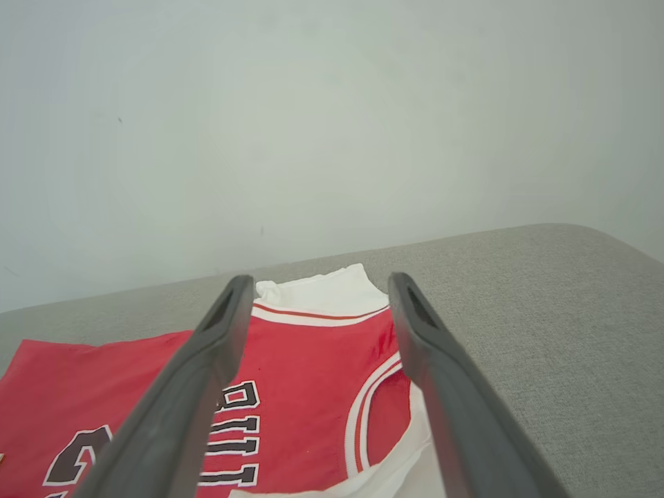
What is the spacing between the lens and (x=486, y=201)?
62.9 centimetres

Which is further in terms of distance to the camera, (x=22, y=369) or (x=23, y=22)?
(x=23, y=22)

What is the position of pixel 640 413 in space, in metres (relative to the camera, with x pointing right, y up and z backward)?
(0.194, -0.103, -0.199)

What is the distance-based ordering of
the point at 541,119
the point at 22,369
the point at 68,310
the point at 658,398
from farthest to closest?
the point at 541,119, the point at 68,310, the point at 22,369, the point at 658,398

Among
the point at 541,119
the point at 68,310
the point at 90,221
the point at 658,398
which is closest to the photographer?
the point at 658,398

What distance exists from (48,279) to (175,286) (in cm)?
46.2

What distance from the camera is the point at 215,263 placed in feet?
2.299

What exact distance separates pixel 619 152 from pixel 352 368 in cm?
63.5

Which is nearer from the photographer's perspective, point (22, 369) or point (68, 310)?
point (22, 369)

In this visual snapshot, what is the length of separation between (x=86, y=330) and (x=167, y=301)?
0.098m

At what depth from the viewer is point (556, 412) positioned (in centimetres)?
20.9

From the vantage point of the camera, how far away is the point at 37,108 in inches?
23.86

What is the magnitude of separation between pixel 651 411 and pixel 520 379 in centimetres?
7.6

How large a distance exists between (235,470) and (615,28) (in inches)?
30.10

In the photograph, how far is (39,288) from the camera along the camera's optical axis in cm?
74.5

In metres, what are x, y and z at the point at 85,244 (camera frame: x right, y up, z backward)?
(-0.509, 0.010, -0.700)

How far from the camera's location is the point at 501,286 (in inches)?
13.49

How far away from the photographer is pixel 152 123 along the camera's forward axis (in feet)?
1.990

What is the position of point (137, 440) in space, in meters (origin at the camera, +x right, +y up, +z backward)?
(-0.035, -0.034, -0.058)

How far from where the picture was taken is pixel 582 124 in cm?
57.5

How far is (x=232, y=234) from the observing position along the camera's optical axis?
676 millimetres

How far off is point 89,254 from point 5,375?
427 mm

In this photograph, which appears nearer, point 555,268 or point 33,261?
point 555,268
